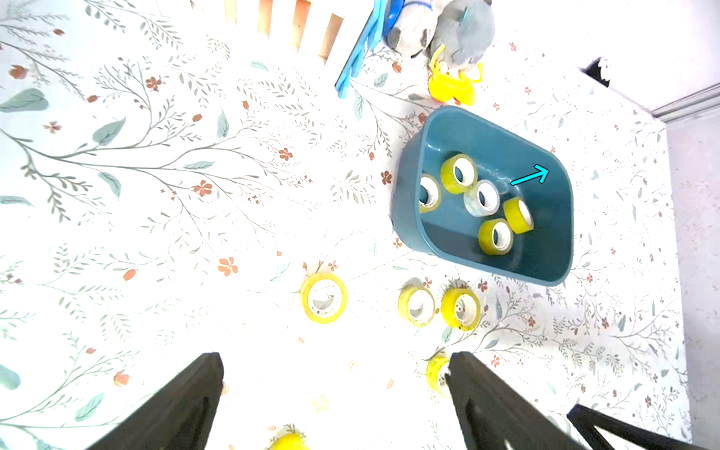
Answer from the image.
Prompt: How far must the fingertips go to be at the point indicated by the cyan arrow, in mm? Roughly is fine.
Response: 408 mm.

